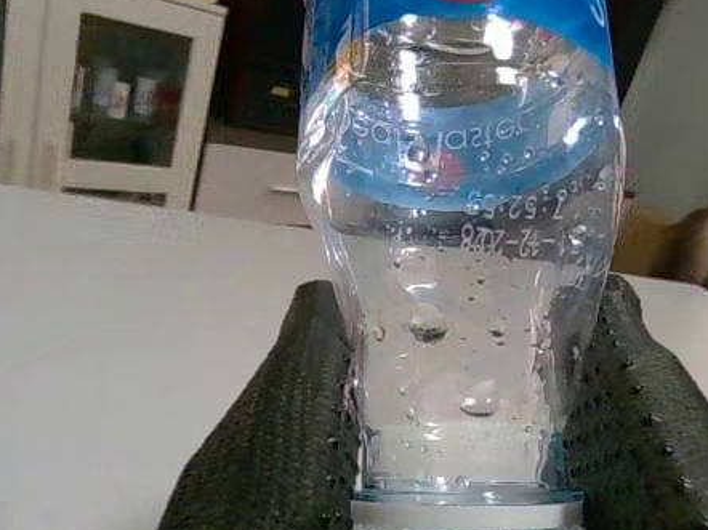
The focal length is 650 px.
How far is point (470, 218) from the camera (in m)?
0.084
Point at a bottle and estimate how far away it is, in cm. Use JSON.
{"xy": [460, 149], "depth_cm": 8.7}
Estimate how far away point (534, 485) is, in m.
0.074
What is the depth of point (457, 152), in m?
0.087
